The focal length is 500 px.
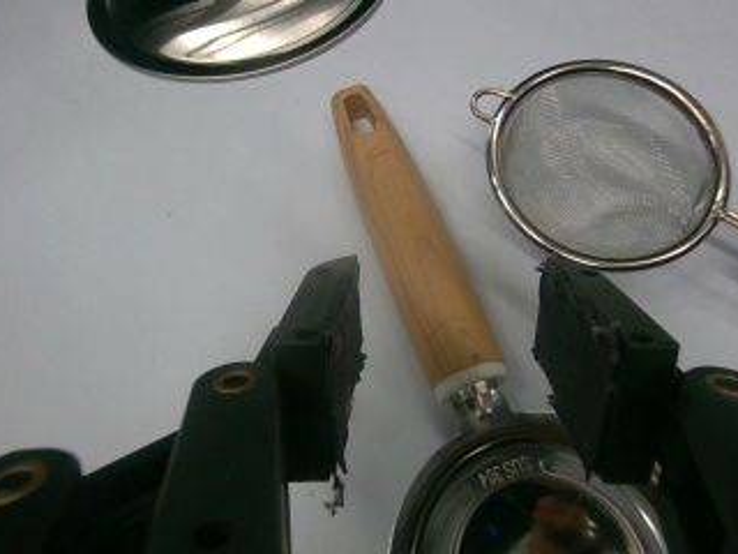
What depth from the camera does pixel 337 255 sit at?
16.9 centimetres

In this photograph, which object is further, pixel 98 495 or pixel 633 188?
pixel 633 188

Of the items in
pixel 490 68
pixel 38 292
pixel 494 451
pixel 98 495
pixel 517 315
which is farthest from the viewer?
pixel 490 68

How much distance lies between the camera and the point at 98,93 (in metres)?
0.220

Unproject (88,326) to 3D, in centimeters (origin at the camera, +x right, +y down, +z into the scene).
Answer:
(-9.1, 1.6, 16.9)

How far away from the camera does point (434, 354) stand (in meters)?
0.132

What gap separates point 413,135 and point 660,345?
0.459 ft

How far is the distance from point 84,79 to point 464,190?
0.174m

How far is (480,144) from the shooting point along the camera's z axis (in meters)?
0.184

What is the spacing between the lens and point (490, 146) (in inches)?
5.79

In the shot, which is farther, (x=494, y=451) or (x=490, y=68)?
(x=490, y=68)

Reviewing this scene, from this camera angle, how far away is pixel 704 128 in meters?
0.141

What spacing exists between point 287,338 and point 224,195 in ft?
0.409

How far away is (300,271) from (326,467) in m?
0.098

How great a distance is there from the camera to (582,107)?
163 mm

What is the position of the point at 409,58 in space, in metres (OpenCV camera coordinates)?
(0.017, -0.091, 0.209)

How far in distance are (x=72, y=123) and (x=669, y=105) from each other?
22.4 cm

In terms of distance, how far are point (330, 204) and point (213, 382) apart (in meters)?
0.116

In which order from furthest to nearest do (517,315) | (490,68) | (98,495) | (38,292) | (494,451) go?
(490,68)
(38,292)
(517,315)
(494,451)
(98,495)

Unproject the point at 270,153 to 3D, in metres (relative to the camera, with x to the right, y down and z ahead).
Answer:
(-0.037, -0.047, 0.193)

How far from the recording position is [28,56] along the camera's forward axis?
236mm

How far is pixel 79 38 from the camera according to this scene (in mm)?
238

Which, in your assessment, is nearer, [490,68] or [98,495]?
[98,495]
